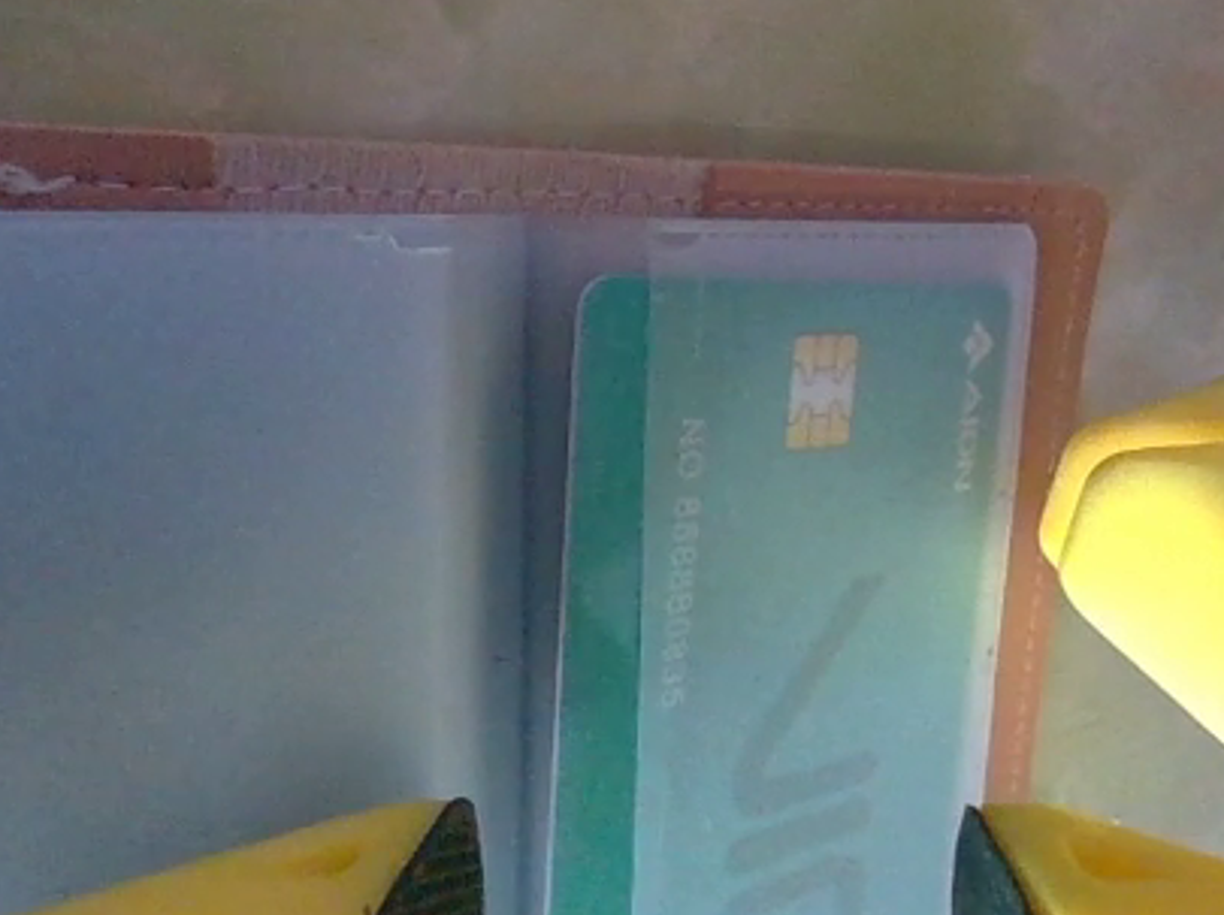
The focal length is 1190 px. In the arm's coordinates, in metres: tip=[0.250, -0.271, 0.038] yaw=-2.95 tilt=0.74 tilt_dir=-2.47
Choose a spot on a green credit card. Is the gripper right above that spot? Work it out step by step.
Green credit card: pixel (766, 690)
Spot straight below the gripper: (621, 725)
Error right in the image ≈ 0.018 m
Error up in the image ≈ -0.001 m
Image right, in the arm's axes = (cos(yaw), sin(yaw)) = (cos(-2.95), sin(-2.95)) = (-0.982, -0.190)
Image up, in the arm's axes = (-sin(yaw), cos(yaw)) = (0.190, -0.982)
Move = error right · image right + error up · image up = 0.018 · (-0.982, -0.190) + (-0.001) · (0.190, -0.982) = (-0.018, -0.002) m
Target = tip + move = (0.250, -0.271) + (-0.018, -0.002) = (0.232, -0.273) m
Distance to move = √((-0.018)² + (-0.002)²) = 0.018 m
Lined up (within 0.02 m)? 0.018 < 0.02, so yes
